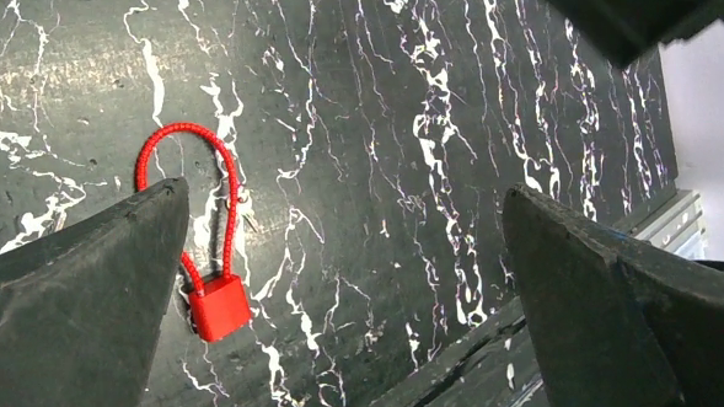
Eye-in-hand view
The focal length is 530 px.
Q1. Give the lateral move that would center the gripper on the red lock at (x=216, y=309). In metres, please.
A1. Left: 0.083 m.

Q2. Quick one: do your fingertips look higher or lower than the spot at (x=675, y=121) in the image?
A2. Lower.

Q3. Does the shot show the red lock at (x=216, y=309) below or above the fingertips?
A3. Below.

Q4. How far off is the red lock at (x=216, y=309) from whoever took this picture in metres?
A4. Roughly 0.334 m.

